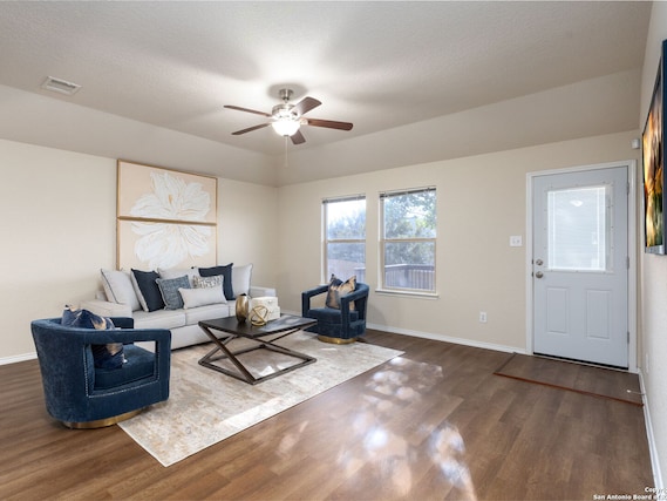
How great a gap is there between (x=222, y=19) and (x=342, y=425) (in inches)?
116

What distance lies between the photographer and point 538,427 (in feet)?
8.67

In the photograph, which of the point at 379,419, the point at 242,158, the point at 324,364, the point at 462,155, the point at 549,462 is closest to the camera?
the point at 549,462

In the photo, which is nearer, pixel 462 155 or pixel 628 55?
pixel 628 55

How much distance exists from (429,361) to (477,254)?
1.61 meters

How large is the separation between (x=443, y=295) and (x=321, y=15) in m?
3.78

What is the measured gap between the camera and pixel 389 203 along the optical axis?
5.66m

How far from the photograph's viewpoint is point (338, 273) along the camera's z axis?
246 inches

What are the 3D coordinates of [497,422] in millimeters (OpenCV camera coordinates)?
(1189, 1254, 2687)

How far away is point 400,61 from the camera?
3.01 m

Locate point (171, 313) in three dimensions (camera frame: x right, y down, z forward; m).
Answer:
(-1.95, 0.76, 4.28)

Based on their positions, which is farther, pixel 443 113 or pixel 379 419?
pixel 443 113

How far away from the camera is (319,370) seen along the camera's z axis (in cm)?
373

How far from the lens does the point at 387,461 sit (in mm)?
2181

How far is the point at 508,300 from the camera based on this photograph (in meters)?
4.56

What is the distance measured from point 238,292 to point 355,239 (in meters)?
2.06

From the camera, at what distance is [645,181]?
7.72 feet

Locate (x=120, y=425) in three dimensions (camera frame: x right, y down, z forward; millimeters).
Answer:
(-1534, 1254, 2535)

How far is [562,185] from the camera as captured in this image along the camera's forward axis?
13.7 feet

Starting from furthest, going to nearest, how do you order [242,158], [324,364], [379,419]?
[242,158]
[324,364]
[379,419]

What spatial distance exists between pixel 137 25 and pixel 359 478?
127 inches

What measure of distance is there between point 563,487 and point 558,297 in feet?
8.84

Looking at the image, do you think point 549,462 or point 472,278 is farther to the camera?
point 472,278
